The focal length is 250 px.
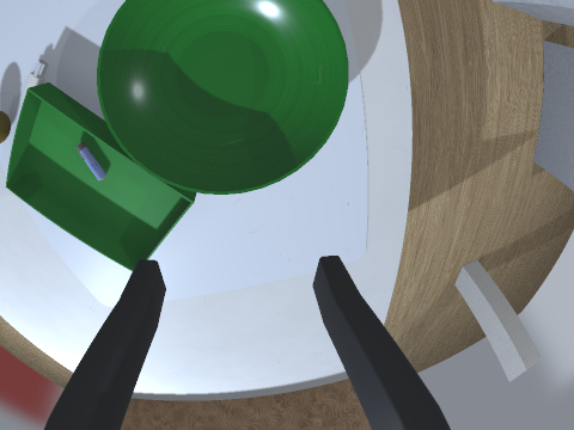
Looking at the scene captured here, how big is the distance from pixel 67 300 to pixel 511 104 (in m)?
1.898

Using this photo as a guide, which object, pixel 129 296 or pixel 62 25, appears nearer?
pixel 129 296

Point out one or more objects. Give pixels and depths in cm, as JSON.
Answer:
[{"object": "tray", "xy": [73, 191], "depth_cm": 21.3}, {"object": "plug", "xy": [36, 77], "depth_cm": 12.9}, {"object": "battery", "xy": [91, 161], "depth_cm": 19.3}, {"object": "bowl", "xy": [223, 88], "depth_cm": 19.4}]

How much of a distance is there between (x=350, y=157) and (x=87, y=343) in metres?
0.655

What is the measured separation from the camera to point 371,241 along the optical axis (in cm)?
33.7

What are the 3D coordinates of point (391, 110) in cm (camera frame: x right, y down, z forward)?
(11.2, -10.7, 23.6)

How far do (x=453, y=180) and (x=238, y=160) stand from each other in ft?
4.255

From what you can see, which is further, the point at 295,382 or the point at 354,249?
the point at 295,382

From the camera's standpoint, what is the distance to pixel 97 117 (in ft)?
0.587

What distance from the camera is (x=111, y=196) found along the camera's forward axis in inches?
8.98

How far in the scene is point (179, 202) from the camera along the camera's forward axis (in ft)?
0.817

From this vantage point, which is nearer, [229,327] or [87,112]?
[87,112]

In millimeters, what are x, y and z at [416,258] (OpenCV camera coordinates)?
(802, 261, 1414)

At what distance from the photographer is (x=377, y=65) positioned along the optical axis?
8.14 inches

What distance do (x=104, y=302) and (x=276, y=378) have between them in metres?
0.486

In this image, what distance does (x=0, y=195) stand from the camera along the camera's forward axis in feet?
0.608

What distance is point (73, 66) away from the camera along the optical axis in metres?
0.146

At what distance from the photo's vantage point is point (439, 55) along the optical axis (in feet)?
2.496
